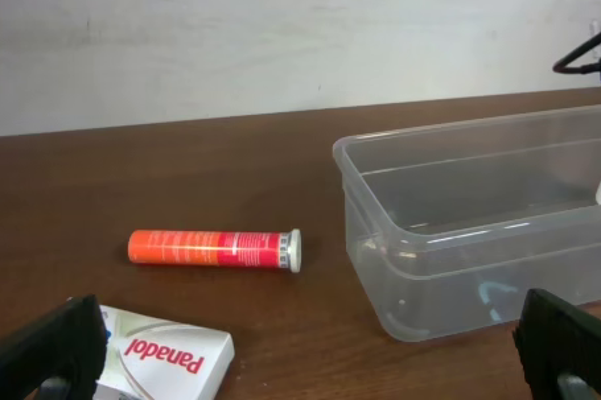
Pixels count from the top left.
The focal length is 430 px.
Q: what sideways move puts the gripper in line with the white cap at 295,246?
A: Something like 16mm left.
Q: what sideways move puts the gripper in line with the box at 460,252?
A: Something like 82mm right.
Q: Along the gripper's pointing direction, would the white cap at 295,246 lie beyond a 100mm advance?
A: Yes
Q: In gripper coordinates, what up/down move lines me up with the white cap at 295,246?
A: The gripper should go 133mm down.
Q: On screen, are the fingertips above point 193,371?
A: Yes.
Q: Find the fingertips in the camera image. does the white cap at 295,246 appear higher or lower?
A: The white cap at 295,246 is higher in the camera image.
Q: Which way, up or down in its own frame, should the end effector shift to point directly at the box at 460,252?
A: Move down.
